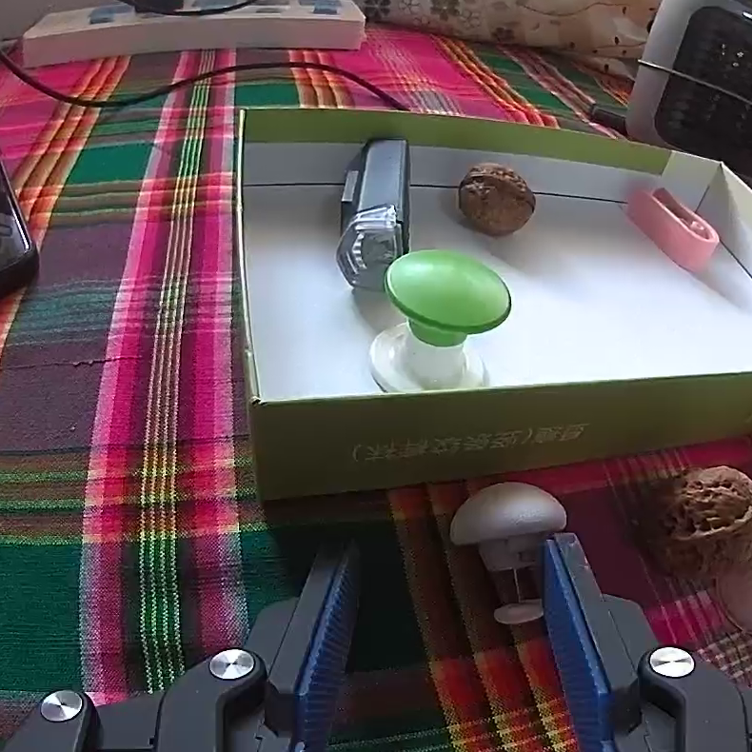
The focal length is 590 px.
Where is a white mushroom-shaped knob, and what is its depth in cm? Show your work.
Position in the image: (507, 519)
Endpoints: (480, 556), (536, 487)
Apparent size = √((536 - 480)² + (556 - 487)²) = 89 px
Actual size ≈ 2.0 cm
Distance = focal length × actual size / apparent size = 590 × 2.0 / 89 = 13.3 cm
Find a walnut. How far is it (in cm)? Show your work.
Position in the image: (497, 201)
Endpoints: (467, 173), (521, 227)
Apparent size = √((521 - 467)² + (227 - 173)²) = 76 px
Actual size ≈ 3.0 cm
Distance = focal length × actual size / apparent size = 590 × 3.0 / 76 = 23.3 cm
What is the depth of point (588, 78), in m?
0.46
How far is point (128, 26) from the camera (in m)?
0.30
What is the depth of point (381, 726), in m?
0.11
